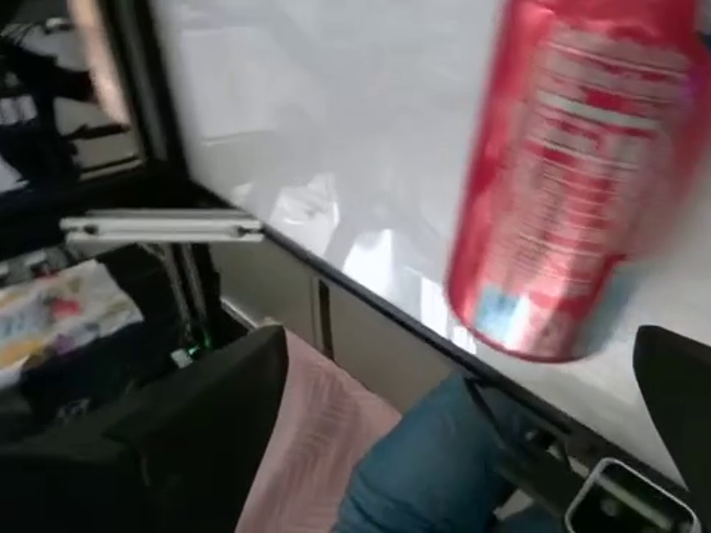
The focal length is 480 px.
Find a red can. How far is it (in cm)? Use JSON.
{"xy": [618, 74], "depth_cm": 9.9}
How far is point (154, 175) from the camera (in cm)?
41.6
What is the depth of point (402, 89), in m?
0.229
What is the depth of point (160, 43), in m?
0.383
